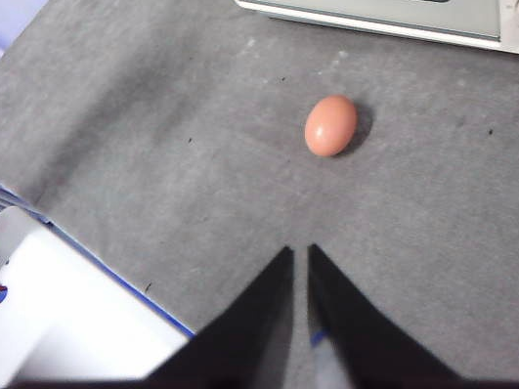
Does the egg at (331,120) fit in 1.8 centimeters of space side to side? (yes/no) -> No
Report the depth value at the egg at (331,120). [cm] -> 37.8 centimeters
